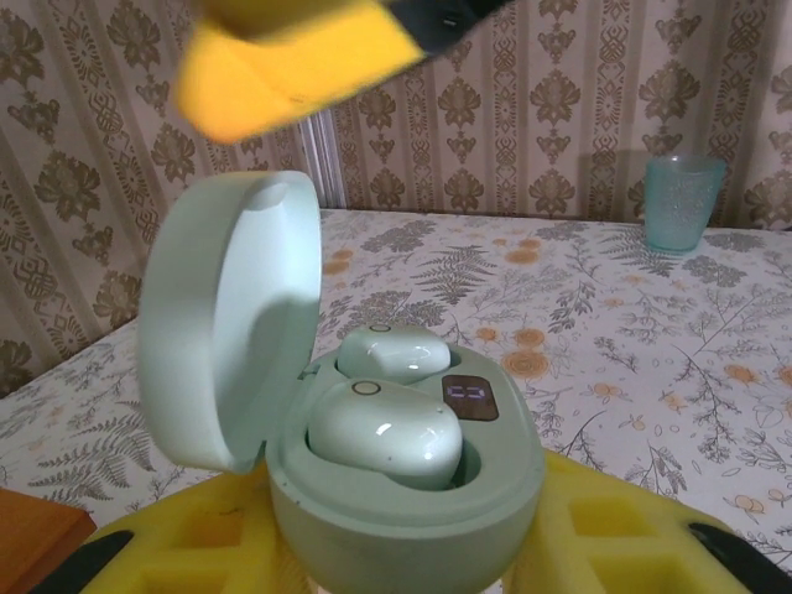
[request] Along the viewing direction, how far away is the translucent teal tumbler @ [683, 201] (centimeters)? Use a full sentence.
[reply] The range from the camera to the translucent teal tumbler @ [683, 201] is 52.3 cm.
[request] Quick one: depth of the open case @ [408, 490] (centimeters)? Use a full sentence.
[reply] The open case @ [408, 490] sits 5.5 cm from the camera.
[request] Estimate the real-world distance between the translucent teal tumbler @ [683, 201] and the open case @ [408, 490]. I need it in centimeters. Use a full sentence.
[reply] A string stretched from the translucent teal tumbler @ [683, 201] to the open case @ [408, 490] would measure 57.5 cm.
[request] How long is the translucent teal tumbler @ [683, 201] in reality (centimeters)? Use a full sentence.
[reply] At full length, the translucent teal tumbler @ [683, 201] measures close to 11.7 cm.
